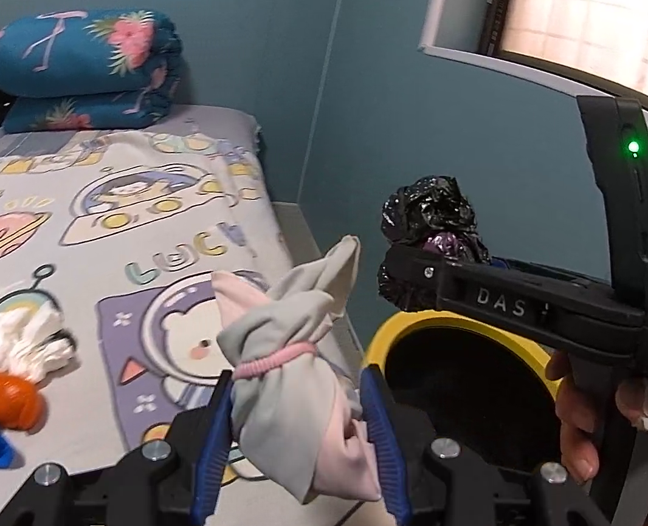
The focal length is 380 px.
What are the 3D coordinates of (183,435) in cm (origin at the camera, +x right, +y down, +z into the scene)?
(-3.4, 4.2, 8.0)

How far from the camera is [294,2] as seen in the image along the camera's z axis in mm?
1327

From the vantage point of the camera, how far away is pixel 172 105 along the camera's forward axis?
4.539ft

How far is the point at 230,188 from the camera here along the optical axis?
721 millimetres

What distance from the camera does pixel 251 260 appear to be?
49.1cm

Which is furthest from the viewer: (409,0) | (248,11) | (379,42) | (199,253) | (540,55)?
(248,11)

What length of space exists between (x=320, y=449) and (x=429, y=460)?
0.032 m

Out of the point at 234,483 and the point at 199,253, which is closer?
the point at 234,483

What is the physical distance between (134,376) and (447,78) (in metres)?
0.821

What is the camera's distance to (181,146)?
0.766m

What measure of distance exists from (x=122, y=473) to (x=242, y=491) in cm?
20.1

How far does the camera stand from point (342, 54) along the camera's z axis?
53.00 inches

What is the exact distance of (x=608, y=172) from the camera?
107 mm

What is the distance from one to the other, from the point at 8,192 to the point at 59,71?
1.869ft

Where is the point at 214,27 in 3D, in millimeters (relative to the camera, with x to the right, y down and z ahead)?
(-441, -1011, 1311)

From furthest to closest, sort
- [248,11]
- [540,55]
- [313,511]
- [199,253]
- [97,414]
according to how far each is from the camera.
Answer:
[248,11], [540,55], [199,253], [97,414], [313,511]

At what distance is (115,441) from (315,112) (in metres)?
1.657

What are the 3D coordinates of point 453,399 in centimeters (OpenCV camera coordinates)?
(18.0, 18.3, 46.3)

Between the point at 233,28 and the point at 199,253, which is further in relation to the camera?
the point at 233,28

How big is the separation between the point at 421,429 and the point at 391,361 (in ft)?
1.042

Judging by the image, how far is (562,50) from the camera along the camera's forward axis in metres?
0.598

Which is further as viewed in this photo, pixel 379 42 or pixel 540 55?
pixel 379 42

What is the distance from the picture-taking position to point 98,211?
516 mm
